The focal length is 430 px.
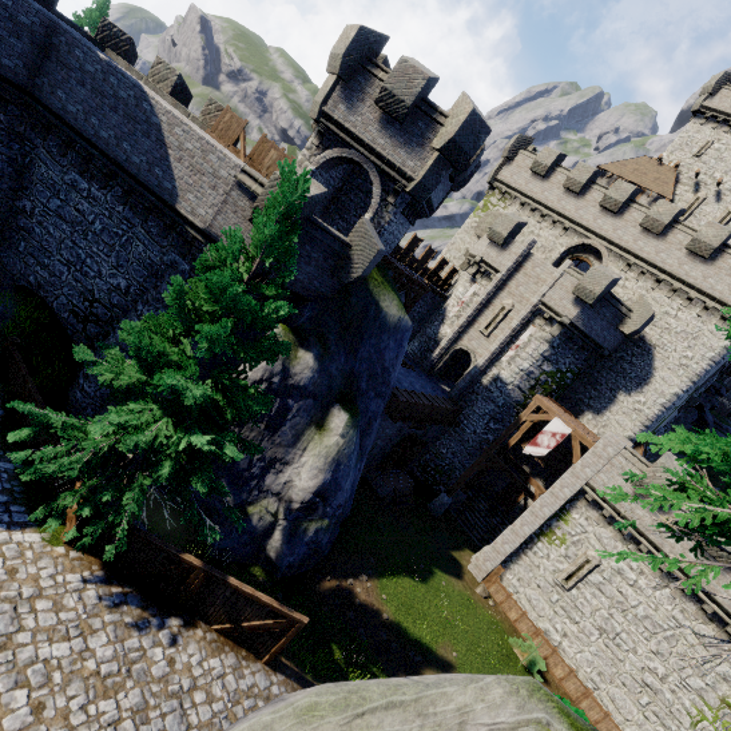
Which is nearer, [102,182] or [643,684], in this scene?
[102,182]

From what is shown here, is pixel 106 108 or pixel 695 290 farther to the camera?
pixel 695 290

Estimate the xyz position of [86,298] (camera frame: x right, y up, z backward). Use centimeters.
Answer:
(-1101, 265, -1657)

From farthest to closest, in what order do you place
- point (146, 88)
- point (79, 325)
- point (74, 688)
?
point (79, 325), point (146, 88), point (74, 688)

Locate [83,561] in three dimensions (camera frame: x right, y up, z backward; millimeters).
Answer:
(-6710, -4650, -10138)

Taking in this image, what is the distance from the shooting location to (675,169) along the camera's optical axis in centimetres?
3748

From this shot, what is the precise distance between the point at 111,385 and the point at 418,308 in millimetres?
21719

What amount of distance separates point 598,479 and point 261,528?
16.6 meters

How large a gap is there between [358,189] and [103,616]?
777 inches

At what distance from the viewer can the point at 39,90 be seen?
14.7 meters

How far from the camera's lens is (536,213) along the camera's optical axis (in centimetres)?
3197

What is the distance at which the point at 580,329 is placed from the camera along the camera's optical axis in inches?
1011

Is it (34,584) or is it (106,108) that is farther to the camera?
(106,108)

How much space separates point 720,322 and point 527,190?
15.4 metres

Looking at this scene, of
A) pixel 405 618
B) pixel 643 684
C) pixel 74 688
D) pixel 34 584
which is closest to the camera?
pixel 74 688

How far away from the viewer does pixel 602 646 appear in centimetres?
2111

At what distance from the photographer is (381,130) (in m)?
16.7

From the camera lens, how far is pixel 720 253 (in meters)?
25.2

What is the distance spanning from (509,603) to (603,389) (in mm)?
14285

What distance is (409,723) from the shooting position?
17.8 feet

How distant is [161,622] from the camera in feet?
34.0

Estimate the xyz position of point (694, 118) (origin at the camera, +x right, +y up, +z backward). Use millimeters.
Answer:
(28900, 21827, -37729)

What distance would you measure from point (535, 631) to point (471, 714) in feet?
68.8
